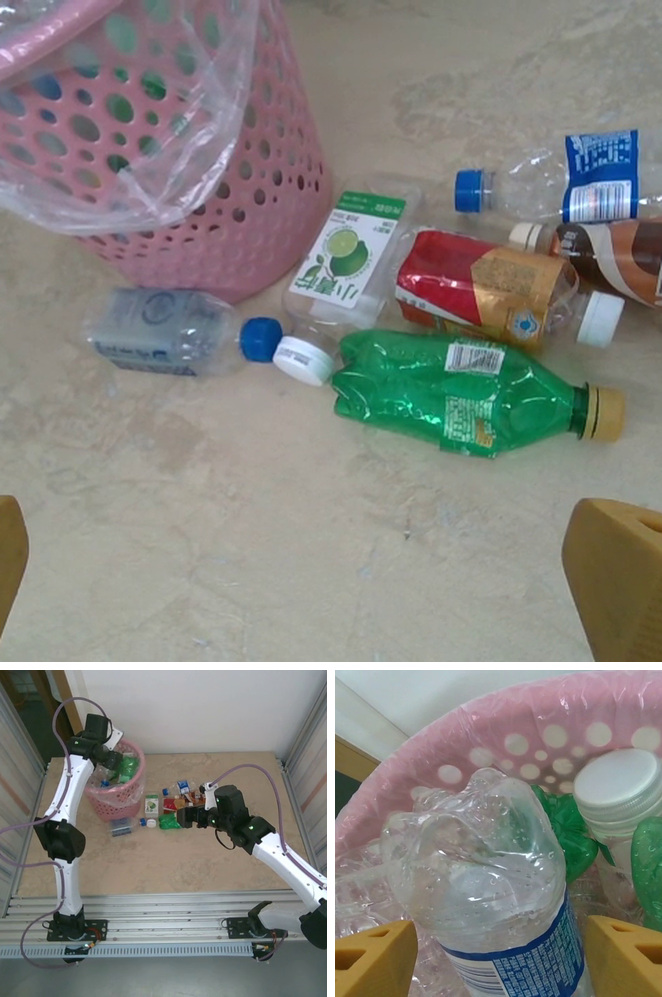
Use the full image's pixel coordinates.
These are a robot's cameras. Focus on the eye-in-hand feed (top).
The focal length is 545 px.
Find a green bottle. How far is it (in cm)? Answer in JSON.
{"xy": [452, 393], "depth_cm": 31.6}
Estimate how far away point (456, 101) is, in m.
0.467
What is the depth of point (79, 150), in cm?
28.7
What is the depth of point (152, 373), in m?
0.445
